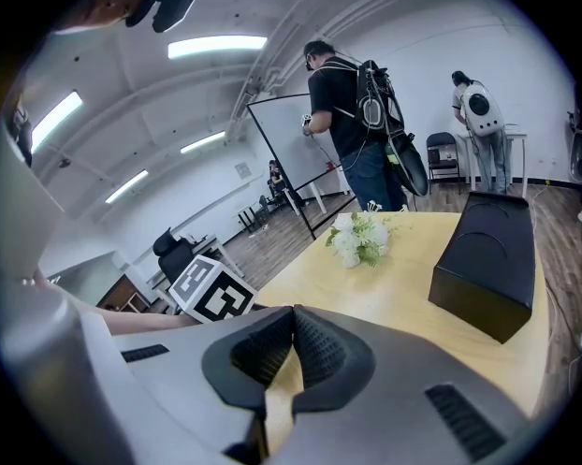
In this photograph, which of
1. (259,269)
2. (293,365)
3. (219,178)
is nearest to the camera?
(293,365)

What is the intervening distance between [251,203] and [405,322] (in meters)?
5.278

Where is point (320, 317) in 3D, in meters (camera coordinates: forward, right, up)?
(0.080, 0.019, -0.054)

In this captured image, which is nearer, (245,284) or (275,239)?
(245,284)

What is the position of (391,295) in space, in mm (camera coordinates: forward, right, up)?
(210, 181, -112)

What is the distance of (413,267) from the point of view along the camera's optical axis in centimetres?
22.5

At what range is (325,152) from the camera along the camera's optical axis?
1.437 m

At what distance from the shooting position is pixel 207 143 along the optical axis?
3.798m

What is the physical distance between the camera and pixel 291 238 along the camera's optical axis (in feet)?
8.949

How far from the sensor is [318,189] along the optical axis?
3865 millimetres

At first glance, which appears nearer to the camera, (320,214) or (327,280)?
(327,280)

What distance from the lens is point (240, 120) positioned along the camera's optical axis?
10.682ft

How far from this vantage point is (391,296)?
0.685 feet

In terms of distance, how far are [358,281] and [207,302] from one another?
28.0 cm

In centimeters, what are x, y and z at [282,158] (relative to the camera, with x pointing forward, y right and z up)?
(122.3, -8.3, 67.9)

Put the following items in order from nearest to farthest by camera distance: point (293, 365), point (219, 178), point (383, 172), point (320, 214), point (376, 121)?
point (293, 365), point (376, 121), point (383, 172), point (320, 214), point (219, 178)

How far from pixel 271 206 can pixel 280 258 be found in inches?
130.43

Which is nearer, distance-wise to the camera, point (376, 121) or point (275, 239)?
point (376, 121)

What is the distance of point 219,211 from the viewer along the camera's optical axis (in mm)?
4516

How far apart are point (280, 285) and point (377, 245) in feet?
0.950

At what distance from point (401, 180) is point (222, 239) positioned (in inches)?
196.92

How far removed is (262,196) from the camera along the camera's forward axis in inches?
196.94

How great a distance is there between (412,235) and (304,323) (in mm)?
360
